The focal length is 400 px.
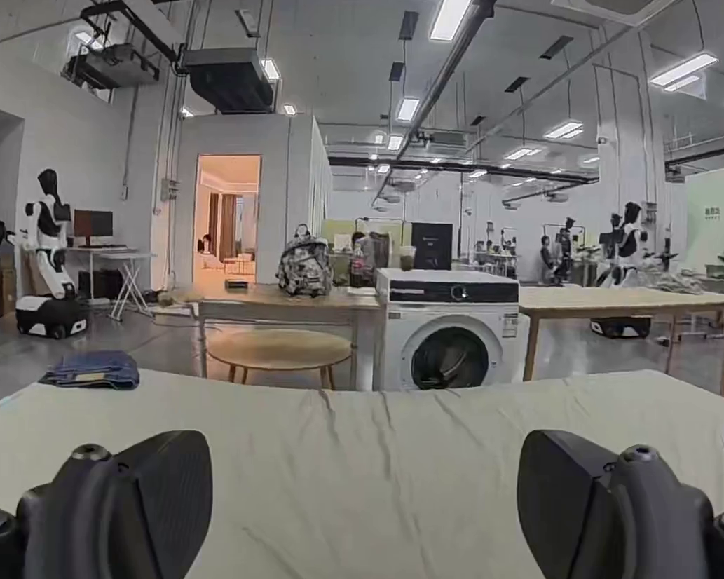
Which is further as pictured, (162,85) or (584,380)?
(162,85)

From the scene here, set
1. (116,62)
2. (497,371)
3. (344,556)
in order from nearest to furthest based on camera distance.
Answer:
(344,556) < (497,371) < (116,62)

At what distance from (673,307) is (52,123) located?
6.529 meters

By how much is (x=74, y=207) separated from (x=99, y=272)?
1.017 m

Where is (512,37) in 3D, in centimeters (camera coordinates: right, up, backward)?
(306.8, 499.8, -657.5)

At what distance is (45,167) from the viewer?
3901mm

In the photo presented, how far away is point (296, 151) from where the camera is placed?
6.387 meters

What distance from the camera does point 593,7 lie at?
8.782 ft

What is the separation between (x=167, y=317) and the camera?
182.04 inches

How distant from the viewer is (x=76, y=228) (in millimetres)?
4379

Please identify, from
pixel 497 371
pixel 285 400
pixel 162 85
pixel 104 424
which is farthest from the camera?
pixel 162 85

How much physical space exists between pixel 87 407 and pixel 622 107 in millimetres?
7996

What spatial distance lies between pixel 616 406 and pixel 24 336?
4.415 metres

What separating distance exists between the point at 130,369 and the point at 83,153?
5399 millimetres

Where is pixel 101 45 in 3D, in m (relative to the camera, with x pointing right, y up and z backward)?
(-3.771, 3.411, -4.182)

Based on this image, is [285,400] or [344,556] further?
[285,400]

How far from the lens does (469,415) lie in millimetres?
976

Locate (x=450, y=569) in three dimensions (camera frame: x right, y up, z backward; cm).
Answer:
(12.0, -38.9, -46.0)

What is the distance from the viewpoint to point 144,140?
17.902ft

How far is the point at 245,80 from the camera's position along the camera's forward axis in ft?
16.686

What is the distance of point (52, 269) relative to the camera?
9.803 feet

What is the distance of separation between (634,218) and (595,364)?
195.2 cm
